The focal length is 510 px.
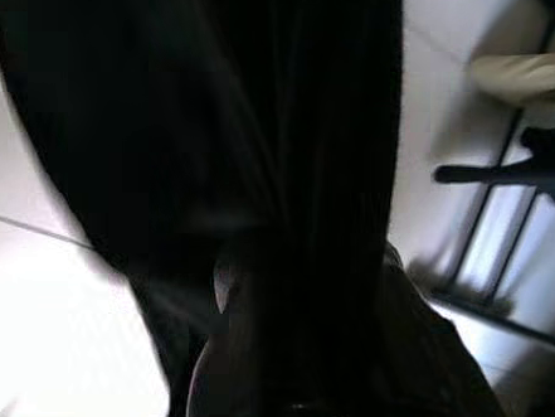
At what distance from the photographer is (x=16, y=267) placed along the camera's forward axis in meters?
0.678

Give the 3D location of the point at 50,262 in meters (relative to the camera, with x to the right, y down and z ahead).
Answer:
(-0.335, 0.079, 0.702)

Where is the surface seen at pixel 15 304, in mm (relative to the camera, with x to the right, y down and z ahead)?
(-385, 140, 693)

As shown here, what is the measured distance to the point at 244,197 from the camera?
0.096 m

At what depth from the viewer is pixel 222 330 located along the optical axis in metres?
0.067

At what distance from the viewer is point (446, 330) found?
7.0cm

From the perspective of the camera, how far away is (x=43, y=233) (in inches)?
26.99

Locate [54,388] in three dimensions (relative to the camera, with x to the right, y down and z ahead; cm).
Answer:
(-35.8, 28.8, 76.3)

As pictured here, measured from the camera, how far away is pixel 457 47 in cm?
106.9

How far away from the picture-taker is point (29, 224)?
2.201 feet

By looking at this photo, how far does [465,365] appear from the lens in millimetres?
66

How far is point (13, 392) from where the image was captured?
2.391 ft

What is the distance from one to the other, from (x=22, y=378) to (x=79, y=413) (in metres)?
0.122
